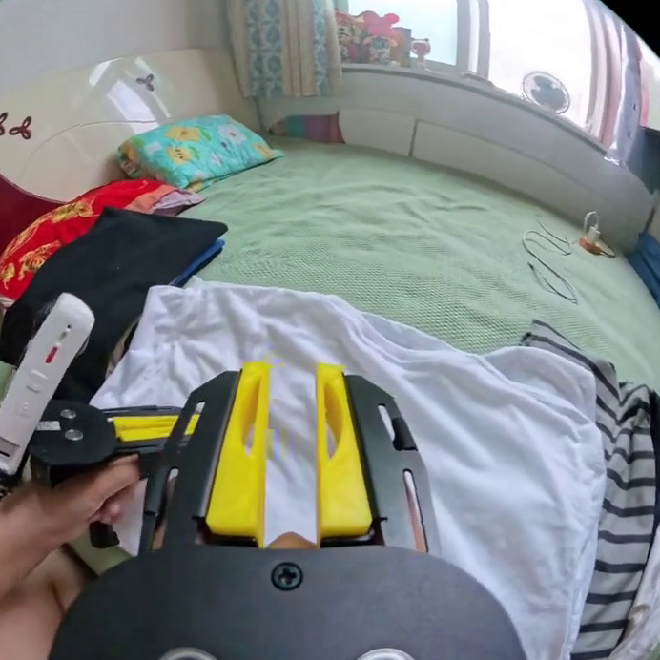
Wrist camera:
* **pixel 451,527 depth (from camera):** 0.153 m
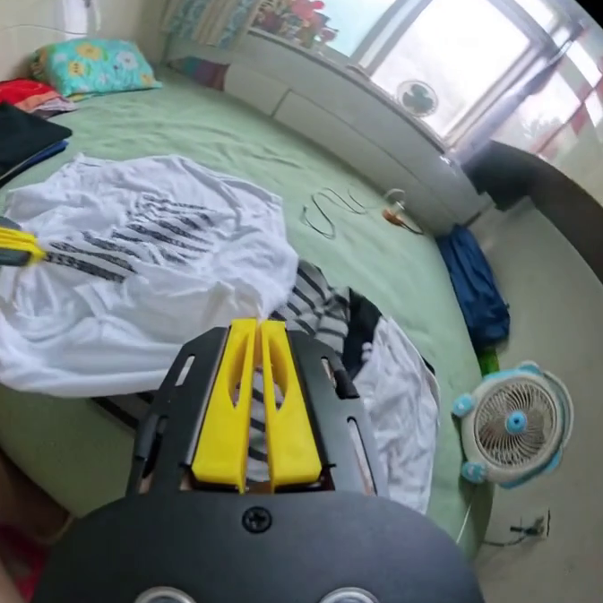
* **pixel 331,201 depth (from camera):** 0.791 m
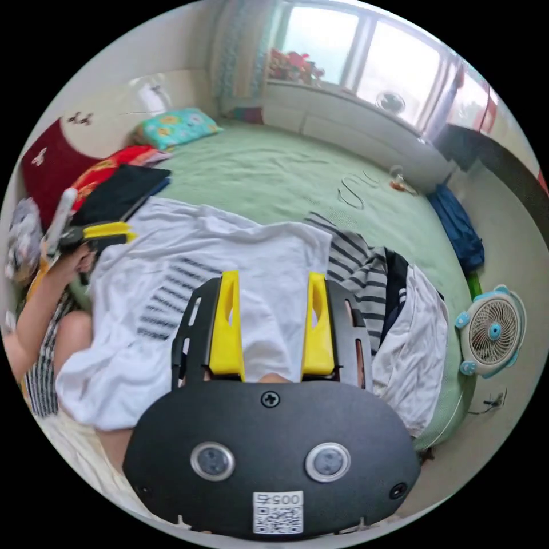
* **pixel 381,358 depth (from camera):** 0.191 m
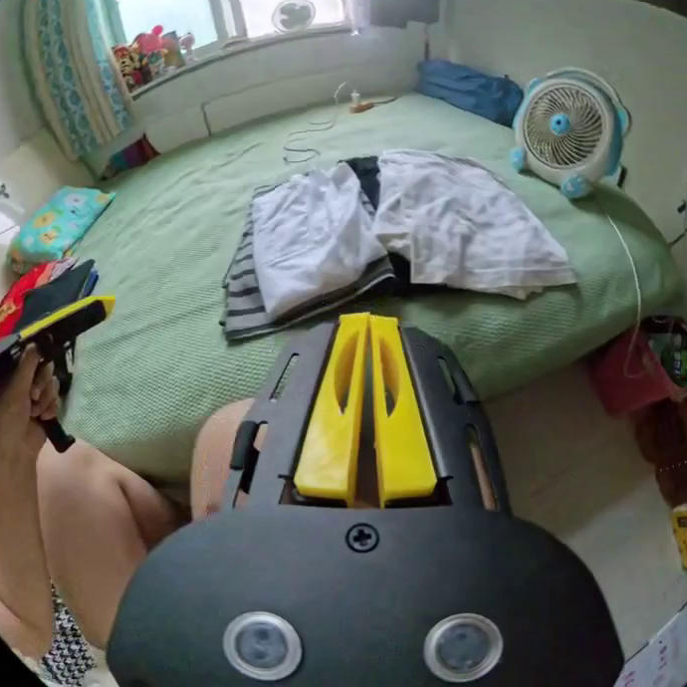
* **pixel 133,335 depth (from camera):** 0.421 m
